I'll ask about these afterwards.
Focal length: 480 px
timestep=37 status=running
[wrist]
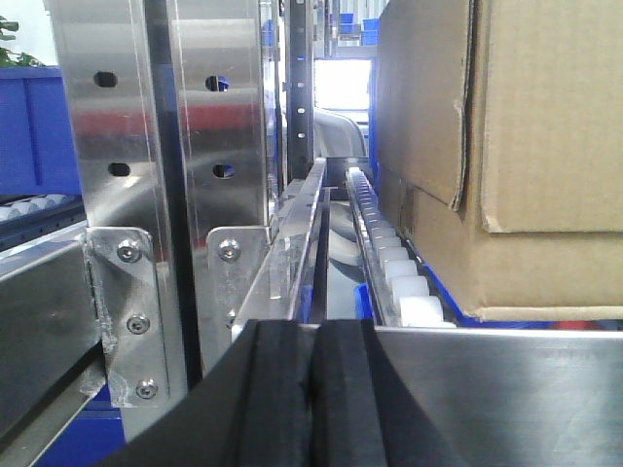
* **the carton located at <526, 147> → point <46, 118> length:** 66.8 centimetres
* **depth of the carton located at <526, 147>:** 22.1 centimetres
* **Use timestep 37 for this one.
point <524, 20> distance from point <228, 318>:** 23.0 centimetres
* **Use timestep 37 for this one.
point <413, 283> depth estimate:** 28.1 centimetres
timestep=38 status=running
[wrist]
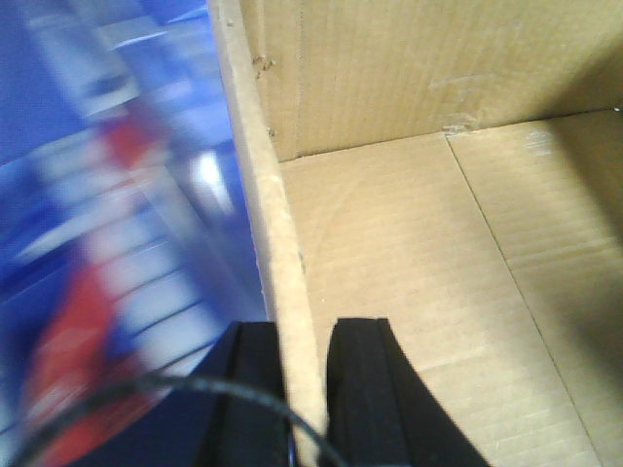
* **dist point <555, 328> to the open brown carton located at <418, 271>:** 8.8 centimetres
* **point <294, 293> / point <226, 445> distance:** 3.3 centimetres
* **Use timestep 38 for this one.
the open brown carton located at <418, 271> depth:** 30.9 centimetres
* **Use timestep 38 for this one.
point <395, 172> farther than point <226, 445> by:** 27.4 centimetres
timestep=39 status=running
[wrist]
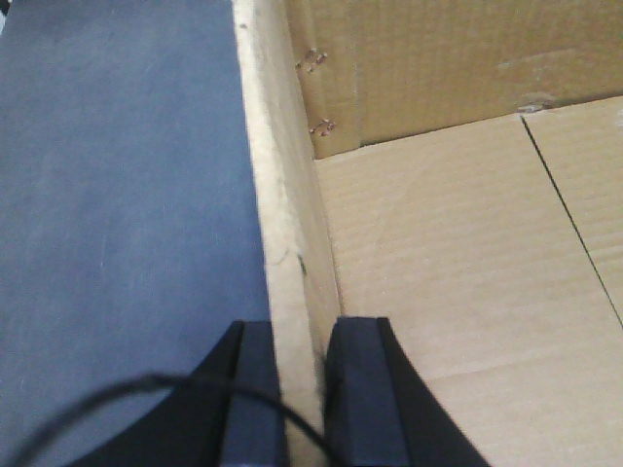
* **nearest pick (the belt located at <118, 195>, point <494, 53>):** point <494, 53>
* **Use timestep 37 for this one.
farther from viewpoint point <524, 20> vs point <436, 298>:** point <436, 298>
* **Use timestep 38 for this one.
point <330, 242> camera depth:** 31.7 centimetres
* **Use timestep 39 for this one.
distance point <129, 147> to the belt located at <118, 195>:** 6.6 centimetres
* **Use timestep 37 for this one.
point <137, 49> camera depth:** 25.1 centimetres
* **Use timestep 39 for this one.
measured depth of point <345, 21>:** 24.8 centimetres
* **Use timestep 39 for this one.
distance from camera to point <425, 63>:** 28.2 centimetres
